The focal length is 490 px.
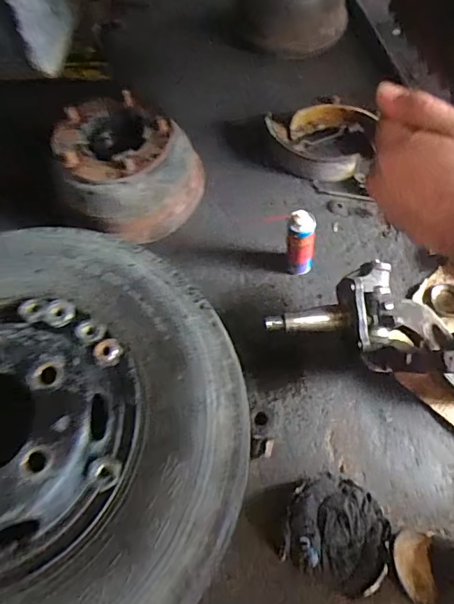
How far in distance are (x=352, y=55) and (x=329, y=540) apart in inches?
50.29

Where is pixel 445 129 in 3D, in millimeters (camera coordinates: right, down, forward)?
(132, -104, 279)

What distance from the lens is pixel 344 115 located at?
1.184 meters

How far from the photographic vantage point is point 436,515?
0.837m

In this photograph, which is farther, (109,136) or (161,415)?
(109,136)

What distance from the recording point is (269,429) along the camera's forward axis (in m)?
0.893

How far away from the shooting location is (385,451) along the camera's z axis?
88.5 centimetres

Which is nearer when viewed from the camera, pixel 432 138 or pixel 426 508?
pixel 432 138

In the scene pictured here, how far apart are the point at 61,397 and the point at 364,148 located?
2.955ft

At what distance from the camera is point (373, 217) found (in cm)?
111.0

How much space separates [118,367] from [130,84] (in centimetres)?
93.5

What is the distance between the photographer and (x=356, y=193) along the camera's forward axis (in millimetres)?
1142

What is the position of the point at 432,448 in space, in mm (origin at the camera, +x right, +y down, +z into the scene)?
(370, 264, 886)

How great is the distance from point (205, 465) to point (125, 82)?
1.108 m

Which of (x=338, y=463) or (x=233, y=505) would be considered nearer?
(x=233, y=505)

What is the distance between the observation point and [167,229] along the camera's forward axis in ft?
3.592

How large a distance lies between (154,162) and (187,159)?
11.9cm

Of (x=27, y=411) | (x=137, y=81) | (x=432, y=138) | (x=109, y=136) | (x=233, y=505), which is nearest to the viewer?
(x=432, y=138)

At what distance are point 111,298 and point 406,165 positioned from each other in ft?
2.048

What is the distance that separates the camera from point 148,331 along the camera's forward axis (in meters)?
0.798

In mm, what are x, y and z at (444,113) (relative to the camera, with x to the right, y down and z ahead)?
(132, -114, 281)

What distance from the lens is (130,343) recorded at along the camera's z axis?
792 millimetres

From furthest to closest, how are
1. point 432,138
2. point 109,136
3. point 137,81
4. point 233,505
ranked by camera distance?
point 137,81 → point 109,136 → point 233,505 → point 432,138
